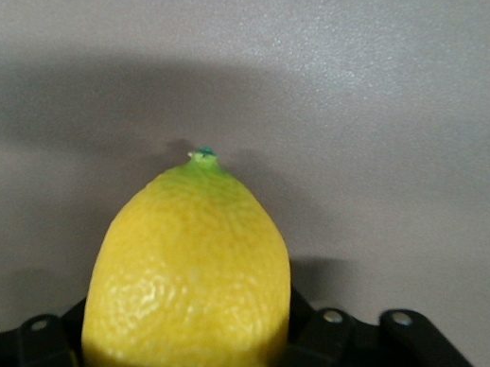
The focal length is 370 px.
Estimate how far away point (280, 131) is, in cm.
13.0
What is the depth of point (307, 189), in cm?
13.3
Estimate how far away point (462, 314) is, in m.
0.142
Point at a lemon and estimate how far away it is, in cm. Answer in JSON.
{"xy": [190, 286], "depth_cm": 8.3}
